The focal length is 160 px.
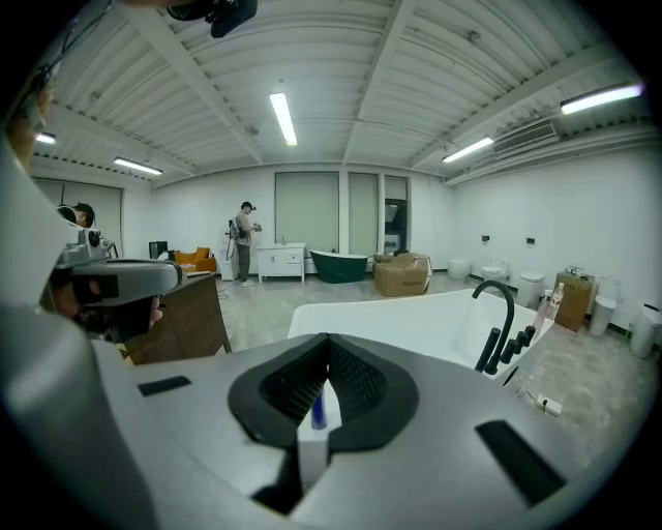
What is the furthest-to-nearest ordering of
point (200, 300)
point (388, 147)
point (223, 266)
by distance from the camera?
1. point (223, 266)
2. point (388, 147)
3. point (200, 300)

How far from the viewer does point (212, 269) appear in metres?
3.50

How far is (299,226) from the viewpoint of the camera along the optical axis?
12.208ft

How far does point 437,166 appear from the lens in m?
3.19

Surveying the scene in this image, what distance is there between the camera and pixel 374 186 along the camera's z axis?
369.4cm

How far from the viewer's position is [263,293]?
8.874 ft

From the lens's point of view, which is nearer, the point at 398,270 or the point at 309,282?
the point at 398,270

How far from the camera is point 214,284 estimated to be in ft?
3.26

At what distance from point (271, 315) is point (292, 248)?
1553 mm

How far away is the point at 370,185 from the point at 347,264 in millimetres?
2160

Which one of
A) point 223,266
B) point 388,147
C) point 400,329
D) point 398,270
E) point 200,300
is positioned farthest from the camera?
point 223,266

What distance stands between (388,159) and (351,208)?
1.52m

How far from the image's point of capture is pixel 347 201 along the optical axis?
142.63 inches

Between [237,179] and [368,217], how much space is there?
348.2 cm

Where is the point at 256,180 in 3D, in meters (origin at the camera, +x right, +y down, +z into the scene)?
(-1.816, -1.960, 3.386)

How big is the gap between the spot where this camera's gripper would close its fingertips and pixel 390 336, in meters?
1.15

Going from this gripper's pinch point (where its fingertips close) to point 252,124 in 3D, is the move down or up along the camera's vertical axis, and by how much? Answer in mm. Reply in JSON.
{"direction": "up", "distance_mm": 2323}

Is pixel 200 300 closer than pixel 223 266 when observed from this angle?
Yes

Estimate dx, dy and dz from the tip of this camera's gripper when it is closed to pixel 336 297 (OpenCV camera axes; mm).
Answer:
(118, 564, 2429)

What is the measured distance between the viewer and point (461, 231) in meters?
3.45

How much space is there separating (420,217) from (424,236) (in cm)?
50.9

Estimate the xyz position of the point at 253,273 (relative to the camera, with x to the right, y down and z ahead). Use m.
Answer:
(-1.920, 0.340, 3.707)

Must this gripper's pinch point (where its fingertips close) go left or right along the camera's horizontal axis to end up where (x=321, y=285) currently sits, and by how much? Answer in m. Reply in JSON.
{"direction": "left", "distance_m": 0.174}

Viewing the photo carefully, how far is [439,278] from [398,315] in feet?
10.37

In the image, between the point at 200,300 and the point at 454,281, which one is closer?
the point at 200,300

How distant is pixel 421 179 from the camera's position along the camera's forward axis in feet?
11.65

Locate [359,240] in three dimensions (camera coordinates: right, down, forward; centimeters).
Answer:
(74.8, -50.0, 389.4)
